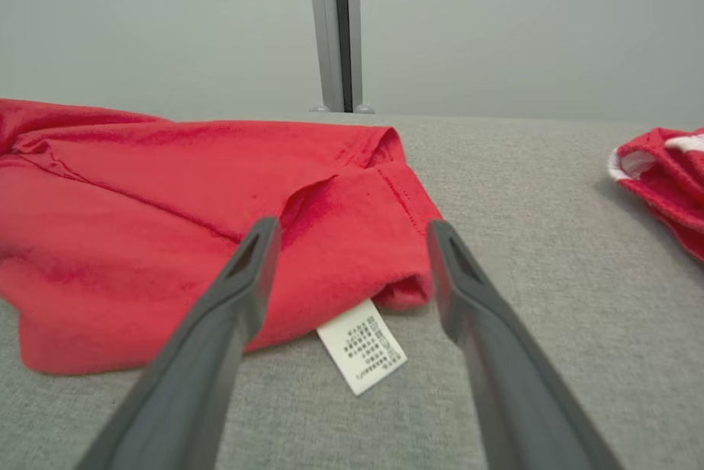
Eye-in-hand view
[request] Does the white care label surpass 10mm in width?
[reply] Yes
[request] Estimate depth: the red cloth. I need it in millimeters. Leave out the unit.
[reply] 206
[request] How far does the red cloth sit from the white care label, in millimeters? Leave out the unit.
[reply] 131
